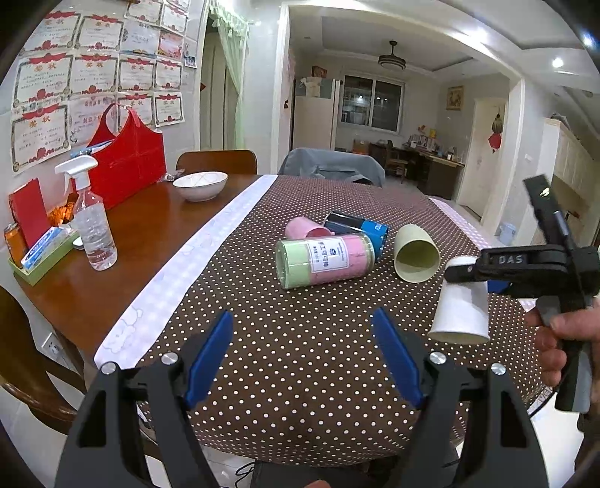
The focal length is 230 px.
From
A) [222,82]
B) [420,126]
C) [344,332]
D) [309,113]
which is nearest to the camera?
[344,332]

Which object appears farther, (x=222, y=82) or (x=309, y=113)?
(x=309, y=113)

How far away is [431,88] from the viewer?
3533 millimetres

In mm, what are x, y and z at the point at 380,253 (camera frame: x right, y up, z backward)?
(134, -3, -381)

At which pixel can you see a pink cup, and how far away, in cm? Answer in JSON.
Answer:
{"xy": [302, 228], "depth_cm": 37.5}

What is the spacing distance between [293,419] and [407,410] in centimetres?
11.1

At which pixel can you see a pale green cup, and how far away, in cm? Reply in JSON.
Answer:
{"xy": [416, 253], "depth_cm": 37.3}

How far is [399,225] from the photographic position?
550 millimetres

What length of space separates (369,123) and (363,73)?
116.4 centimetres

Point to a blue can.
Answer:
(360, 229)

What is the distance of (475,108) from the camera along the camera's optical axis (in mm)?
2484

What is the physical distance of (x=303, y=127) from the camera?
11.397 ft

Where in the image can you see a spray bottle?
[92, 222]

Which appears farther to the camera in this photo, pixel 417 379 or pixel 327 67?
pixel 327 67

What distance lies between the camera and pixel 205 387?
0.07m

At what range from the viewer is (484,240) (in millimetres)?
532

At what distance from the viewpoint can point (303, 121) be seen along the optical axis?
3.42 metres

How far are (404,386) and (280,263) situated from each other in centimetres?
26.4

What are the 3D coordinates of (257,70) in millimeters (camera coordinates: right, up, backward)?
(-452, 1873, -1805)

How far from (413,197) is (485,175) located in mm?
3457

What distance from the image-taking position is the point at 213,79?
1725 millimetres
